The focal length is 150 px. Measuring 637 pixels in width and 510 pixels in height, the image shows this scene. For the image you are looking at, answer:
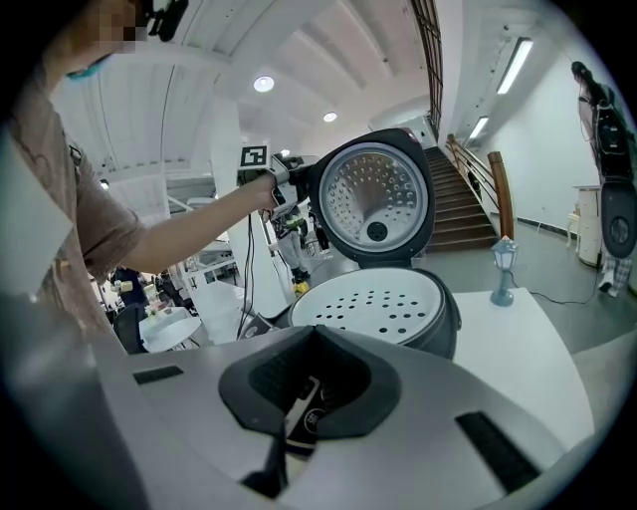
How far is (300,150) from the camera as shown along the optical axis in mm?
7144

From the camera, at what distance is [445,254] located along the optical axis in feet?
6.095

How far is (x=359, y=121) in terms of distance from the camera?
5.218 metres

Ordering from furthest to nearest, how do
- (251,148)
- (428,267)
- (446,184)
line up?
1. (446,184)
2. (428,267)
3. (251,148)

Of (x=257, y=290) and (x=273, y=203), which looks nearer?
(x=273, y=203)

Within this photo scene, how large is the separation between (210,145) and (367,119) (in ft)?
22.795

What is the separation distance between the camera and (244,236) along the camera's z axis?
1.178 m

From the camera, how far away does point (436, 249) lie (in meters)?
2.007

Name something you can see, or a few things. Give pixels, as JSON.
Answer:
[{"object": "lid", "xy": [374, 198]}, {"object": "disc", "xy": [374, 305]}]

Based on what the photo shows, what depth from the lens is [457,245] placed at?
180.4 centimetres

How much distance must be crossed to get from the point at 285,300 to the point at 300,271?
963 millimetres

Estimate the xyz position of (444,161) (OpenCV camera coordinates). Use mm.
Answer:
(3511, -2524, 3068)

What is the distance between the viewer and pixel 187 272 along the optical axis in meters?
0.992

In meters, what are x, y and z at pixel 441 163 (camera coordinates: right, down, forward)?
(3.399, -2.447, 3.096)

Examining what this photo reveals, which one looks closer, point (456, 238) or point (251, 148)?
point (251, 148)

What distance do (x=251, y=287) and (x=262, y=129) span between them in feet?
23.111

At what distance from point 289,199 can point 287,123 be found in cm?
764.8

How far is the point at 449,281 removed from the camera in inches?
51.56
